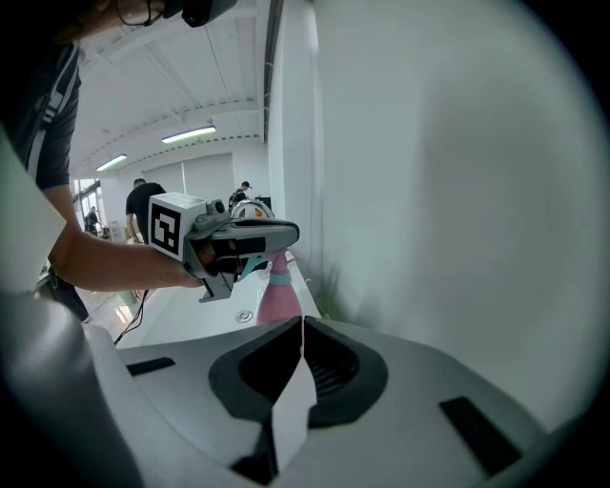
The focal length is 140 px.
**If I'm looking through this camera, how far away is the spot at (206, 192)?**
3426 millimeters

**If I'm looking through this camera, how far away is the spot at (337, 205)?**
547 millimeters

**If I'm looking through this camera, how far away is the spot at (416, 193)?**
231 millimeters

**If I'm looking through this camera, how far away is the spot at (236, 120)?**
2278 millimeters

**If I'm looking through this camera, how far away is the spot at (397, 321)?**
315 millimeters

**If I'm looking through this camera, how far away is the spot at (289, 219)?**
675 millimeters

